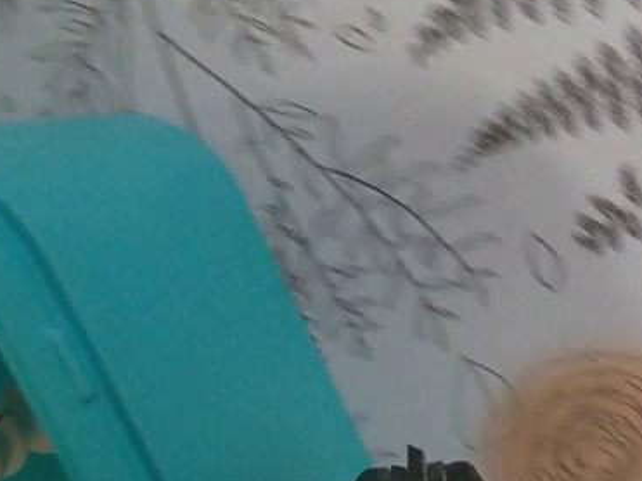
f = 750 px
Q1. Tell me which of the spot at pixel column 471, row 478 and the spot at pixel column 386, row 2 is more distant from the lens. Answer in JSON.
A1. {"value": "spot at pixel column 386, row 2"}

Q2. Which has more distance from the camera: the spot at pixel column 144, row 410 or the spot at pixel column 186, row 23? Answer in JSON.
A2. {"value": "spot at pixel column 186, row 23"}

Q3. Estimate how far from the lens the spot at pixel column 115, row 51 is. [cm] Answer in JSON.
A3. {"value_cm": 12.7}

